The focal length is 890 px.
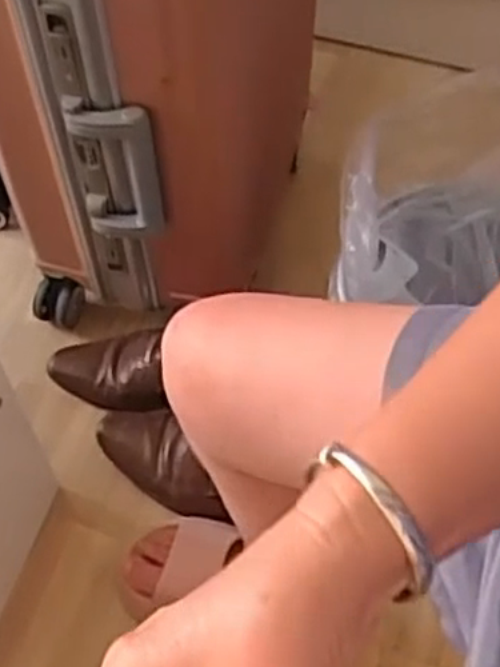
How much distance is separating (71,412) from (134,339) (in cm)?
11.7

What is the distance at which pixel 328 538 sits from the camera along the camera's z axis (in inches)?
10.46

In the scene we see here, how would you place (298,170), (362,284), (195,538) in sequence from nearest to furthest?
(362,284)
(195,538)
(298,170)

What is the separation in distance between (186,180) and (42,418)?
384 mm

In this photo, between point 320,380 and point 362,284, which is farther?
point 362,284

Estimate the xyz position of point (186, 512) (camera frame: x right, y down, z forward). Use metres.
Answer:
(-0.071, 0.194, 0.984)

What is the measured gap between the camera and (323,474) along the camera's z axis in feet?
0.929

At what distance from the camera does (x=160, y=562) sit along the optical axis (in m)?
0.915

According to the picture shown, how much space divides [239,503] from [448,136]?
400mm

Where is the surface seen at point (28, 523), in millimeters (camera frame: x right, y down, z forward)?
(-228, 194, 919)

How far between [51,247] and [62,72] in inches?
12.17

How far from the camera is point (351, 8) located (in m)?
1.364

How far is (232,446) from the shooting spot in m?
0.587

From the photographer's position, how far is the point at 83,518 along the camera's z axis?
0.995 m

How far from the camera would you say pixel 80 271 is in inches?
40.45

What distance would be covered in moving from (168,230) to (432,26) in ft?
2.245

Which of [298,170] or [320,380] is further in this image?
[298,170]

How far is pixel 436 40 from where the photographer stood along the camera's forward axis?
136.9 centimetres

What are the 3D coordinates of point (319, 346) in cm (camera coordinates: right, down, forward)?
(4.0, 0.7, 52.7)

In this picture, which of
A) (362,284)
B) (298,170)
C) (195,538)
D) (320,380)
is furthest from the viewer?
(298,170)

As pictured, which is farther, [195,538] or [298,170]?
[298,170]

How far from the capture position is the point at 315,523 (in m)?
0.270

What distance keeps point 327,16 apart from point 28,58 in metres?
0.789
